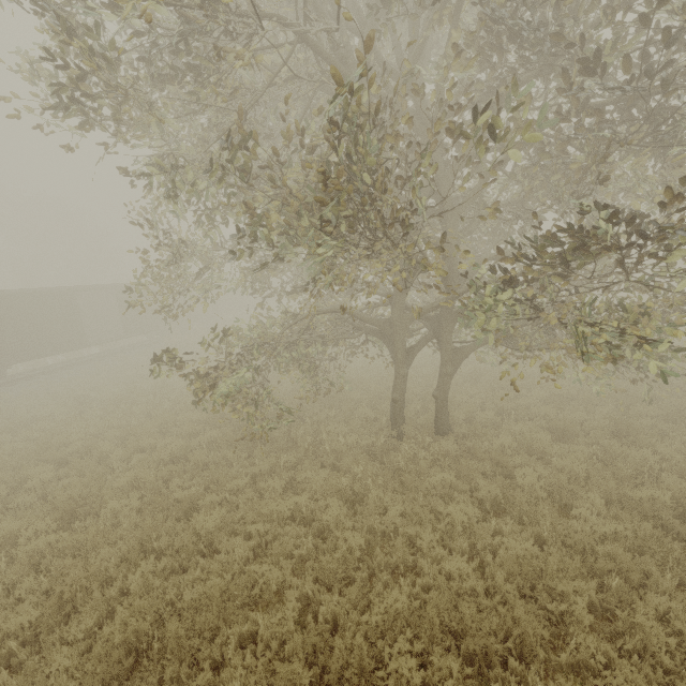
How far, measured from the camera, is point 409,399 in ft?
42.0

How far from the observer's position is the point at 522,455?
829 centimetres

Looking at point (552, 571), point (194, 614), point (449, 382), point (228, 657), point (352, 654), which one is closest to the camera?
point (352, 654)

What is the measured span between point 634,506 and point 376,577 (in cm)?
522

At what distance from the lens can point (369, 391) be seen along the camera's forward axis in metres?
13.1

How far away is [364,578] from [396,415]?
4615mm

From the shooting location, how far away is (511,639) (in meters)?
4.35

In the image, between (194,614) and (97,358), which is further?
(97,358)

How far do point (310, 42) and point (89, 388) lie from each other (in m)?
19.2

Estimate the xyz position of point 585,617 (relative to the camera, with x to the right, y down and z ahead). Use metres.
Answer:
(3.18, 3.60, 4.50)

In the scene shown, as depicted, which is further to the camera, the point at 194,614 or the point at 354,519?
the point at 354,519

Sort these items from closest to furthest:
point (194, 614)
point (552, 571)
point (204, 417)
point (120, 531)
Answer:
1. point (194, 614)
2. point (552, 571)
3. point (120, 531)
4. point (204, 417)

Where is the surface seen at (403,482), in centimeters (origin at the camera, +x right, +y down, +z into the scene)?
(136, 315, 773)

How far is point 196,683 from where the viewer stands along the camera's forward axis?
4.17 m

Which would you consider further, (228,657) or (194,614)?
(194,614)

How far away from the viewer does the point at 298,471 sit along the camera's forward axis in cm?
864

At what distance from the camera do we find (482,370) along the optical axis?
15125mm

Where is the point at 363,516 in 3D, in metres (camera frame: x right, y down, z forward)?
(0.43, 3.53, 7.00)

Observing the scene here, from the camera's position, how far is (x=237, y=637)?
192 inches

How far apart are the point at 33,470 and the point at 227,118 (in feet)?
33.8

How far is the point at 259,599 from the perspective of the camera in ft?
18.1

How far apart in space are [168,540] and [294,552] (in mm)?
2615

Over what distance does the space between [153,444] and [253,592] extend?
674 centimetres
